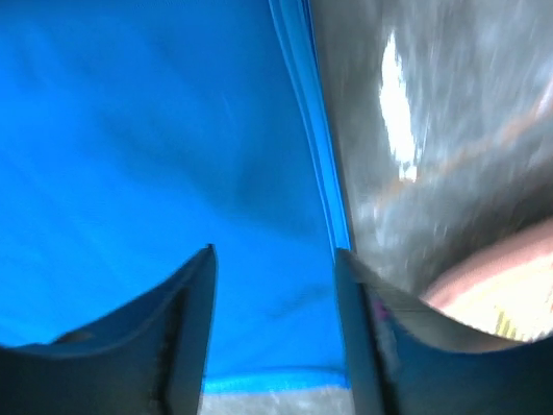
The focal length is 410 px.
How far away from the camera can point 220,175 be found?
166mm

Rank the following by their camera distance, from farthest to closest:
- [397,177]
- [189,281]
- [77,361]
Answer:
[397,177], [189,281], [77,361]

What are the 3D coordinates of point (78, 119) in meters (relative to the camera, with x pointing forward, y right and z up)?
(0.156, -0.076, 0.034)

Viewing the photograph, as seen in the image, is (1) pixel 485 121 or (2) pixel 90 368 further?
(1) pixel 485 121

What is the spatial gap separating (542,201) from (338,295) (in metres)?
0.093

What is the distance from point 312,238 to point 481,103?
86mm

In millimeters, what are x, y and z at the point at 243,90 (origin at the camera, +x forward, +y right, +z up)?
(143, -12, 41)

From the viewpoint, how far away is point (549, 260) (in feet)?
0.457

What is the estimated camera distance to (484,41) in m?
0.127

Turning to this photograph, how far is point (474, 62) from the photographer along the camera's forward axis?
0.429ft

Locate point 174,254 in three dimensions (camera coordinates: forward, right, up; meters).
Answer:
(0.196, -0.049, -0.023)

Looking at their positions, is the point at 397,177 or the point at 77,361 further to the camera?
the point at 397,177

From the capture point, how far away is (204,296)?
12.6 cm

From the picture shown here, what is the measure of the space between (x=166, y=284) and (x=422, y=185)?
106mm

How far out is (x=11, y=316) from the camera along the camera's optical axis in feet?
0.785

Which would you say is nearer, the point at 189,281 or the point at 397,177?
the point at 189,281

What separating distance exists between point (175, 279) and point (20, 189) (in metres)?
0.113

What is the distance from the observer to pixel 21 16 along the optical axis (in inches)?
5.28

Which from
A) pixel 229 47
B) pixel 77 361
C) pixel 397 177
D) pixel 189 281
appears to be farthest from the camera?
pixel 397 177

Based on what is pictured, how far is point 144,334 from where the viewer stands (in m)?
0.077

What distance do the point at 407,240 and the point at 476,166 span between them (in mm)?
44

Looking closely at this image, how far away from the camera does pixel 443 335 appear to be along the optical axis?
7.3 centimetres
